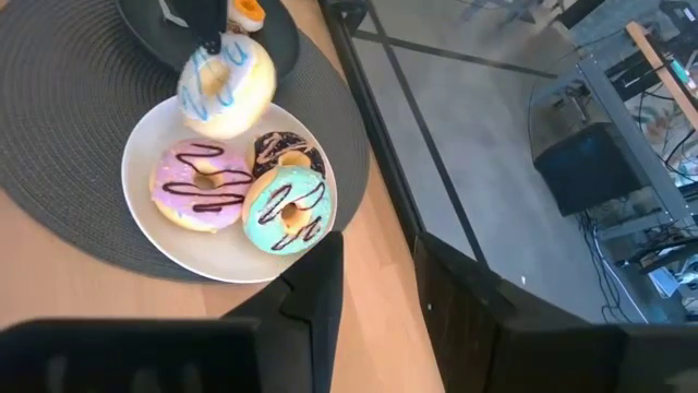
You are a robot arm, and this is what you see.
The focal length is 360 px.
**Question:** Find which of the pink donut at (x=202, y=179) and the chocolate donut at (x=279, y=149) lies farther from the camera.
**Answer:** The chocolate donut

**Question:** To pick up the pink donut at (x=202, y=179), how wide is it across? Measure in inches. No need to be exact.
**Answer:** Around 3 inches

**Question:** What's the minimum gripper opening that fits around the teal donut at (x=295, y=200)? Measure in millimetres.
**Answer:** Around 77 millimetres

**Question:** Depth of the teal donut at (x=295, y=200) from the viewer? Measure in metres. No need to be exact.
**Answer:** Around 0.31 metres

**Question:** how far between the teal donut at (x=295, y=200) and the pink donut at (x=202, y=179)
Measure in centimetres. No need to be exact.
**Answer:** Around 8 centimetres

